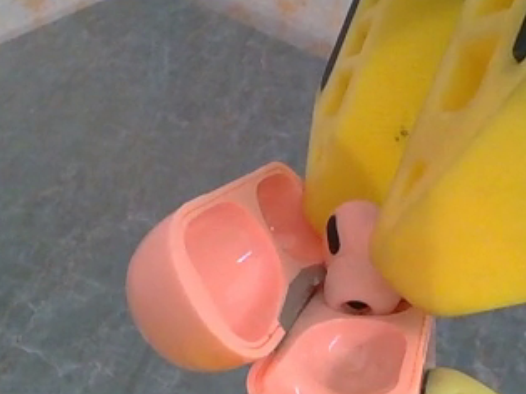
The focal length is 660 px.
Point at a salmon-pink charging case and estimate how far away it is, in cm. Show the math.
Location: (212, 274)
Edge pixels: (193, 199), (266, 355)
Apparent span = sqrt((266 - 193)^2 + (355 - 199)^2) = 172 px
Actual span ≈ 2.2 cm
Depth = focal length * actual span / apparent span = 660 * 2.2 / 172 = 8.4 cm
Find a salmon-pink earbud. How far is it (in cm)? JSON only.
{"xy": [356, 291], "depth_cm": 9.7}
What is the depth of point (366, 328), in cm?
9.4
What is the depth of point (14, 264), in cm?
50.7
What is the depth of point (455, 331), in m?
0.526
